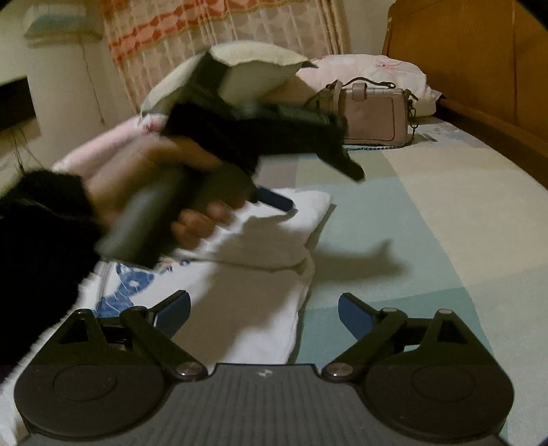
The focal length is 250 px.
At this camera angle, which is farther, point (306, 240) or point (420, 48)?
point (420, 48)

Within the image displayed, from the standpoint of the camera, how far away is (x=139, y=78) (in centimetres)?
202.3

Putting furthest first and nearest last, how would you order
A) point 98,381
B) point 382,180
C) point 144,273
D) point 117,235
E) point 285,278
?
point 382,180 > point 144,273 > point 285,278 > point 117,235 > point 98,381

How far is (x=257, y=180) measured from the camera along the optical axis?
1.516ft

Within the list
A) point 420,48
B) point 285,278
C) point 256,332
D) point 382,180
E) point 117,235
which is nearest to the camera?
point 117,235

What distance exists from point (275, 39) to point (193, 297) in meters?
2.334

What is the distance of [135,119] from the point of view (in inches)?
29.84

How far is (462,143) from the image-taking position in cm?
42.6

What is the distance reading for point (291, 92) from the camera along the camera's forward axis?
1.972 ft

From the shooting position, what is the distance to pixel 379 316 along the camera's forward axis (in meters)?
0.089

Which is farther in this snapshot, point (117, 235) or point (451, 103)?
point (451, 103)

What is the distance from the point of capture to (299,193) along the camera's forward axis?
35.5cm

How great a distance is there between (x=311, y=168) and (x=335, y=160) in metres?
0.274

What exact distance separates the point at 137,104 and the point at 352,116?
257.2cm

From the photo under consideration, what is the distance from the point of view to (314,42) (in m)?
1.725

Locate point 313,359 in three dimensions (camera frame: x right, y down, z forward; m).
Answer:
(0.034, 0.089, 0.166)

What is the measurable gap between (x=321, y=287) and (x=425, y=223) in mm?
153

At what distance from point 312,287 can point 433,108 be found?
2.240 ft

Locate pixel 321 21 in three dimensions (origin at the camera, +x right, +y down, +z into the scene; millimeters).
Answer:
(476, -1839, 1585)

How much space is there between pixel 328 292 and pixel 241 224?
0.148 m

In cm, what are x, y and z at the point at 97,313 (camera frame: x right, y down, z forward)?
(-20.7, 9.5, 25.2)

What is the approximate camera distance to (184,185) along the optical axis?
0.172 m

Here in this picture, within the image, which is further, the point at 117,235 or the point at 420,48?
the point at 420,48
